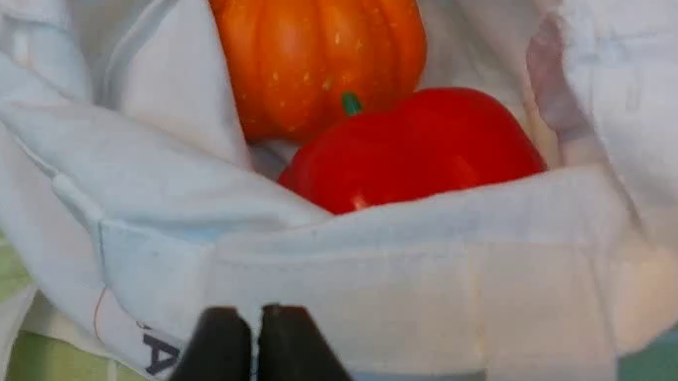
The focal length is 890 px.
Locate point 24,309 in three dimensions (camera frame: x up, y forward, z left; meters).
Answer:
(-0.037, 0.271, 0.098)

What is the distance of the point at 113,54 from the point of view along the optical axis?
0.905 feet

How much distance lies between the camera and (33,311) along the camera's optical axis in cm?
27.8

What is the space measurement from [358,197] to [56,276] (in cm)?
10.4

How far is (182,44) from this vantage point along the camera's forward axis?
26.5 centimetres

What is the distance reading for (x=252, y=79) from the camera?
280 millimetres

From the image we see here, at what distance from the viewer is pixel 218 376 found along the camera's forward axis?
0.307 ft

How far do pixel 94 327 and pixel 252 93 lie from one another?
88mm

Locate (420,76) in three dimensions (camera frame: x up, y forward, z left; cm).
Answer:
(3.9, 30.6, -2.7)

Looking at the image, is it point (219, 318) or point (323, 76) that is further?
point (323, 76)

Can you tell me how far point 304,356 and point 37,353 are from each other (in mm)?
197

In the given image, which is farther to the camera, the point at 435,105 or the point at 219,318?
the point at 435,105

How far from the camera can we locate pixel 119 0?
10.88 inches

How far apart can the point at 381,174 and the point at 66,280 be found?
0.350ft

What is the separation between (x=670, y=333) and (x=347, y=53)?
0.126 metres

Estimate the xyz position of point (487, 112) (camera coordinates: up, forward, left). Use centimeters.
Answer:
(2.1, 24.8, -4.0)

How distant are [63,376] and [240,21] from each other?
12.4 cm

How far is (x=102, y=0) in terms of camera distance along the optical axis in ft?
0.884

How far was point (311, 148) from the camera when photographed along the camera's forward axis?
252 millimetres

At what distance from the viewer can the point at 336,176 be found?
235mm
